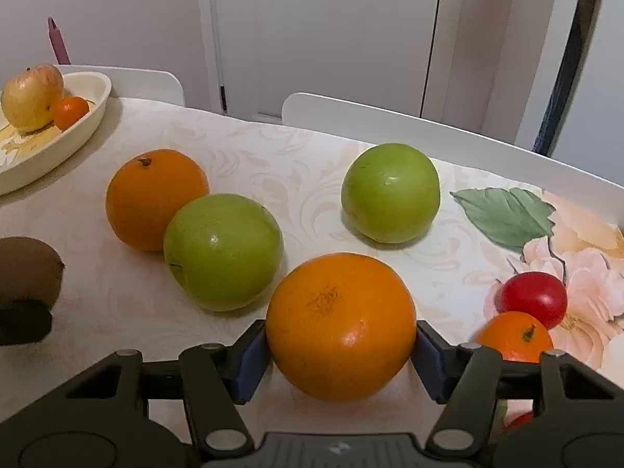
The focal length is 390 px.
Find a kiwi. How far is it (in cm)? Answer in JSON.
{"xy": [9, 269], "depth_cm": 11.6}
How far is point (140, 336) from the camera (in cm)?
16.6
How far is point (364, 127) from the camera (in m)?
0.263
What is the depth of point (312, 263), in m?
0.133
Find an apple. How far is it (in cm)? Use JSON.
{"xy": [222, 241], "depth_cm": 15.4}
